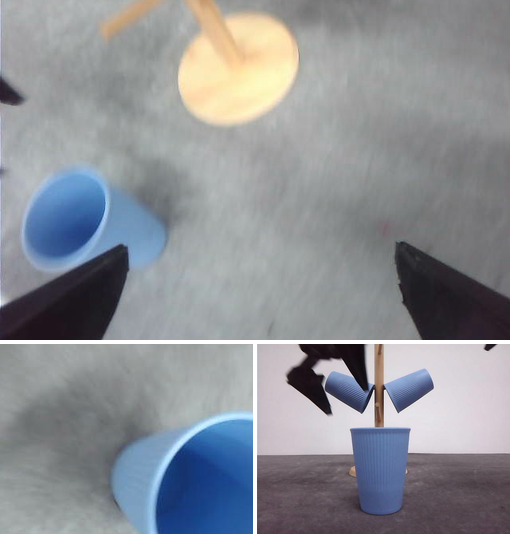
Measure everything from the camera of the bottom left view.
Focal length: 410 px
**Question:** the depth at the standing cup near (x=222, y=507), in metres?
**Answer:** Approximately 0.233 metres.

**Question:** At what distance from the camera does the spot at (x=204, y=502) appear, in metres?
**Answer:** 0.255 metres from the camera.

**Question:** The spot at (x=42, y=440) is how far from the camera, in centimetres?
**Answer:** That's 26.0 centimetres.

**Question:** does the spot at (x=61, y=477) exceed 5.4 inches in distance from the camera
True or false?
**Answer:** true

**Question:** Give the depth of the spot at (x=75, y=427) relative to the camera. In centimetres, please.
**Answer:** Roughly 26.6 centimetres.

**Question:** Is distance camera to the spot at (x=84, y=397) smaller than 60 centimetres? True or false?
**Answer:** true

